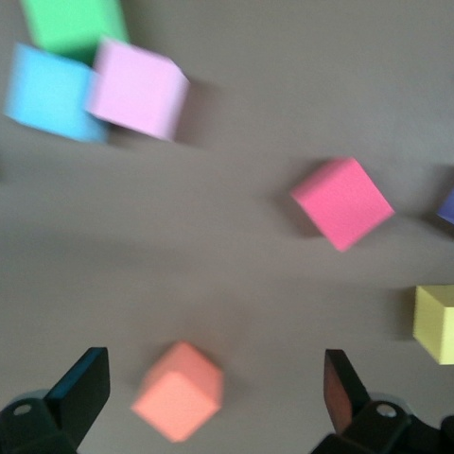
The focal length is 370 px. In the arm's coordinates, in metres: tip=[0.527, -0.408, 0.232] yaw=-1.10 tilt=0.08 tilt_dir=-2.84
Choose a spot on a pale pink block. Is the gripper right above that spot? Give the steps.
Pale pink block: pixel (183, 387)
Spot straight below the gripper: (233, 250)
Gap right in the image ≈ -0.050 m
Gap up in the image ≈ -0.123 m
Image right, in the arm's axes = (cos(yaw), sin(yaw)) = (cos(-1.10), sin(-1.10)) = (0.454, -0.891)
Image up, in the arm's axes = (-sin(yaw), cos(yaw)) = (0.891, 0.454)
Move = gap right × image right + gap up × image up = -0.050 × (0.454, -0.891) + (-0.123) × (0.891, 0.454) = (-0.132, -0.011) m
Target = tip + move = (0.527, -0.408) + (-0.132, -0.011) = (0.395, -0.419) m
Length of the move = √((-0.132)² + (-0.011)²) = 0.132 m
Lined up (within 0.02 m)? 0.132 ≥ 0.02, so no
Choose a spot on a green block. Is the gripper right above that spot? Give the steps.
Green block: pixel (69, 28)
Spot straight below the gripper: (233, 250)
Gap right in the image ≈ -0.130 m
Gap up in the image ≈ 0.206 m
Image right, in the arm's axes = (cos(yaw), sin(yaw)) = (cos(-1.10), sin(-1.10)) = (0.454, -0.891)
Image up, in the arm's axes = (-sin(yaw), cos(yaw)) = (0.891, 0.454)
Move = gap right × image right + gap up × image up = -0.130 × (0.454, -0.891) + 0.206 × (0.891, 0.454) = (0.125, 0.209) m
Target = tip + move = (0.527, -0.408) + (0.125, 0.209) = (0.652, -0.199) m
Length of the move = √(0.125² + 0.209²) = 0.244 m
Lined up (within 0.02 m)? 0.244 ≥ 0.02, so no
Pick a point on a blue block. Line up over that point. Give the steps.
Blue block: pixel (50, 85)
Spot straight below the gripper: (233, 250)
Gap right in the image ≈ -0.152 m
Gap up in the image ≈ 0.163 m
Image right, in the arm's axes = (cos(yaw), sin(yaw)) = (cos(-1.10), sin(-1.10)) = (0.454, -0.891)
Image up, in the arm's axes = (-sin(yaw), cos(yaw)) = (0.891, 0.454)
Move = gap right × image right + gap up × image up = -0.152 × (0.454, -0.891) + 0.163 × (0.891, 0.454) = (0.076, 0.209) m
Target = tip + move = (0.527, -0.408) + (0.076, 0.209) = (0.603, -0.199) m
Length of the move = √(0.076² + 0.209²) = 0.222 m
Lined up to begin with (within 0.02 m)? 0.222 ≥ 0.02, so no
